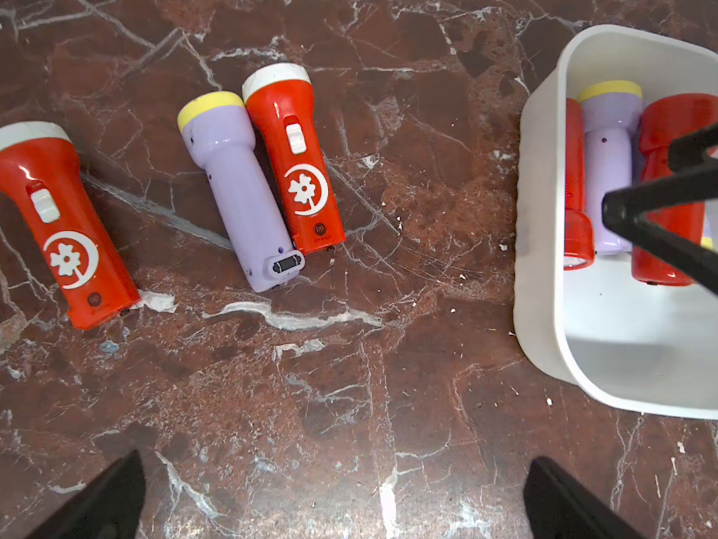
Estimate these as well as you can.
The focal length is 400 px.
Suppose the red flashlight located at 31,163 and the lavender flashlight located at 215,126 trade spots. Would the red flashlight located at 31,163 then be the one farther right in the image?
Yes
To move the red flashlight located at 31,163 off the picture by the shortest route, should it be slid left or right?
Left
